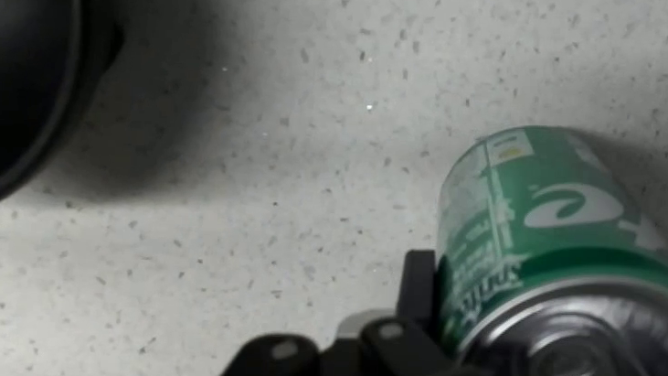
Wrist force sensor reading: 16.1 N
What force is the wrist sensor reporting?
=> 16.1 N
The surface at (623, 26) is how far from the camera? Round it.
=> The depth is 19 cm.
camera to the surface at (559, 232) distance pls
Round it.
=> Maybe 13 cm.
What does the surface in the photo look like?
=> It is a pale, off-white surface with small dark and grey speckles.
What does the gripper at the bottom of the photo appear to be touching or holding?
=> It appears to be touching or holding a drink can lying on its side.
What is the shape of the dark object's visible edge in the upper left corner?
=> Its visible edge is curved, like part of a circle.
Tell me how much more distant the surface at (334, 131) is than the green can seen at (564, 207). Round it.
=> That's about 8 cm.
